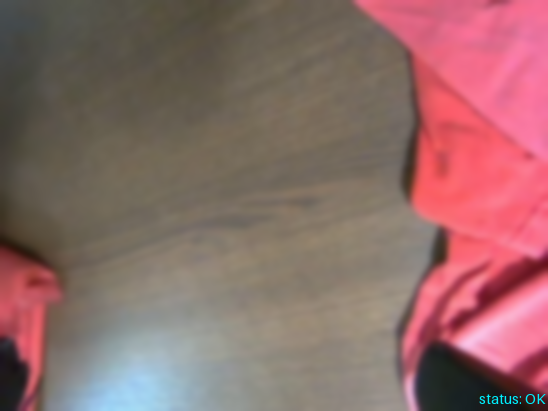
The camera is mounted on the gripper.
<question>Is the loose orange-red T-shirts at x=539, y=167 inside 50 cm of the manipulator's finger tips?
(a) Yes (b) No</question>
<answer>a</answer>
